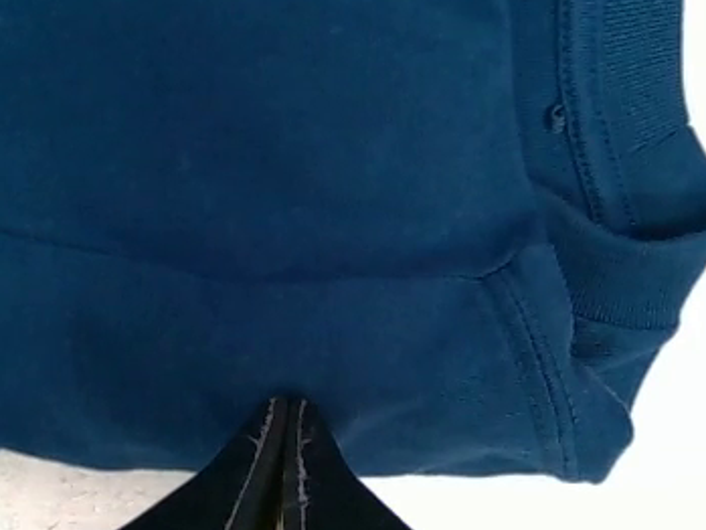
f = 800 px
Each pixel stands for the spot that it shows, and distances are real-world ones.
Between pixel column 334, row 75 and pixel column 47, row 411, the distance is 8.5 centimetres.
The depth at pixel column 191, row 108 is 14.6 centimetres.
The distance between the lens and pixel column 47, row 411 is 15.3 centimetres.
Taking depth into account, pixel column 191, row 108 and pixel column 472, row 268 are 6.1 centimetres apart.
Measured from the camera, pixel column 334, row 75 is 14.6 centimetres away.
